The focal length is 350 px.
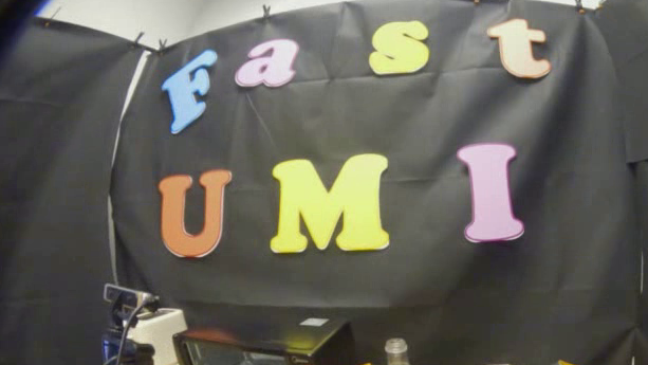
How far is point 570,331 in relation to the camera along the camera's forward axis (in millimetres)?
647

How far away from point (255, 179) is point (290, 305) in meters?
0.434

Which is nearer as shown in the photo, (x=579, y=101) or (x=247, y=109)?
(x=579, y=101)

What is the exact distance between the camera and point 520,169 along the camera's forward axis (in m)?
0.801

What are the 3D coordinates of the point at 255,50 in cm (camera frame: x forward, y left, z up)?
(119.1, 30.6, 56.0)

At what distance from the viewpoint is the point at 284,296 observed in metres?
0.936

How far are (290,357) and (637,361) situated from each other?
3.023 feet

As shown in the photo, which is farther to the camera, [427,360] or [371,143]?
[371,143]

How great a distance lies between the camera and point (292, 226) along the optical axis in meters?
0.976

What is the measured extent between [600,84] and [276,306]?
1.272 m

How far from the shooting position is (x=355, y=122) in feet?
3.276

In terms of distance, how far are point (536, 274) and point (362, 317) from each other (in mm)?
499

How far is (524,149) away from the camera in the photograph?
80.8 centimetres

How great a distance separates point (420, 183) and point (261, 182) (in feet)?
1.571

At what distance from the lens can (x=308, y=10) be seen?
1202 mm

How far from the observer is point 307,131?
3.419 ft

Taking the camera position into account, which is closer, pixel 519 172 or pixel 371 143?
pixel 519 172

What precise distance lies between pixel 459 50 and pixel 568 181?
585 millimetres

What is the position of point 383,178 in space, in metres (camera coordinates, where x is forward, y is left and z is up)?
(0.929, -0.162, 0.013)

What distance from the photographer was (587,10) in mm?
863

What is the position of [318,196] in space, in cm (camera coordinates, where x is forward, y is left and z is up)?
(97.4, 1.5, -4.3)
